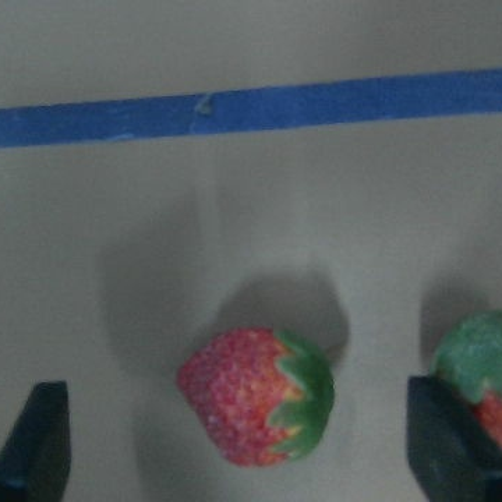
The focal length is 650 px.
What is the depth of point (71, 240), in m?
0.163
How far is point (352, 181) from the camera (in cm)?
15.1
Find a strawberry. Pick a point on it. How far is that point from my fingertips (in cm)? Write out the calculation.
Where the fingertips would meet: pixel (234, 402), depth: about 16.0 cm
Strawberry: pixel (257, 386), depth: about 13.6 cm
Ahead = object depth - fingertip depth = 13.6 - 16.0 = -2.4 cm
Right of the fingertips: about 0.3 cm
Down from the fingertips: about -1.2 cm
Total distance = sqrt(ahead^2 + right^2 + down^2) = sqrt((-2.4)^2 + 0.3^2 + (-1.2)^2) = 2.7 cm
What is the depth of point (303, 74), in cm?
14.6
